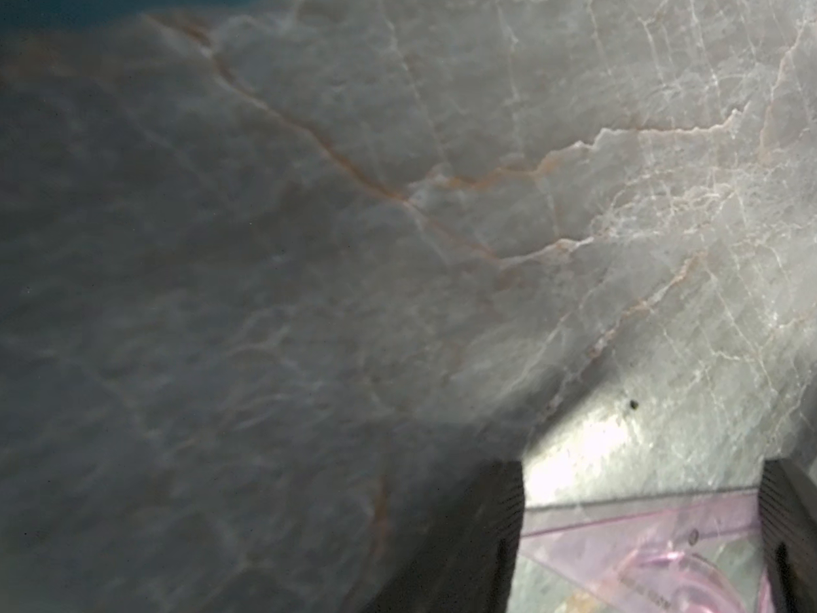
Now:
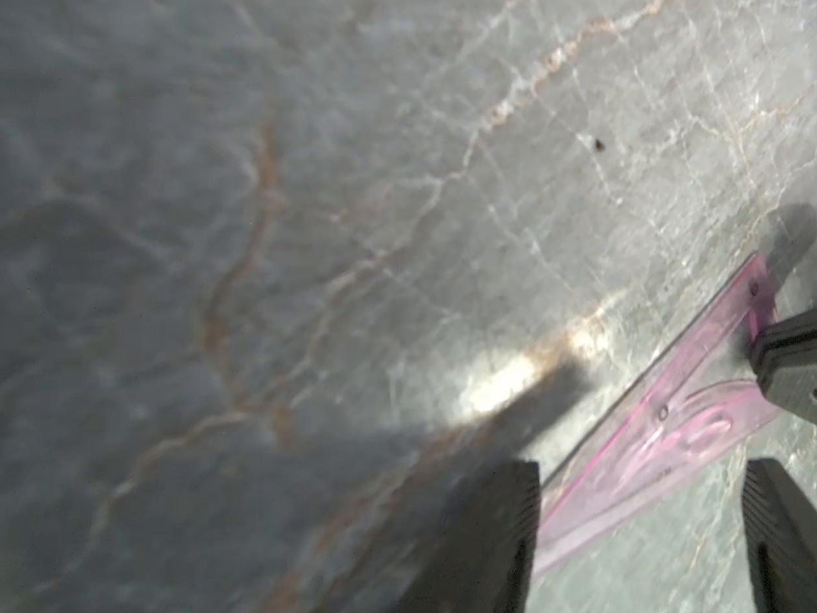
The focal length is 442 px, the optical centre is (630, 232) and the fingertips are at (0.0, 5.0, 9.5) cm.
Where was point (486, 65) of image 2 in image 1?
[543, 372]
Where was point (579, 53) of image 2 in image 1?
[617, 335]
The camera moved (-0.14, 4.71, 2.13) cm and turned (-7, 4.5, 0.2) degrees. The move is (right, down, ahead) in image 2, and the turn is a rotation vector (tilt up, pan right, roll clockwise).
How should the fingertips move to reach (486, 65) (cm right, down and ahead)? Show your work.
In image 1: (543, 372)
Lens distortion: small, but non-square pixels can throw off triangulation
Estimated depth ≈ 8.2 cm
Right of the camera ≈ -2.7 cm
Down from the camera ≈ -2.9 cm
Offset = (right, down, depth) - fingertips = (-2.7, -2.9, 8.2) - (0.0, 5.0, 9.5) = (-2.7, -7.9, -1.3) cm
Between the fingers? no
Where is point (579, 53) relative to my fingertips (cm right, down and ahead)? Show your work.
In image 1: (617, 335)
Lens distortion: small, but non-square pixels can throw off triangulation
Estimated depth ≈ 9.5 cm
Right of the camera ≈ -1.1 cm
Down from the camera ≈ -3.6 cm
Offset = (right, down, depth) - fingertips = (-1.1, -3.6, 9.5) - (0.0, 5.0, 9.5) = (-1.1, -8.6, 0.0) cm
Between the fingers? no
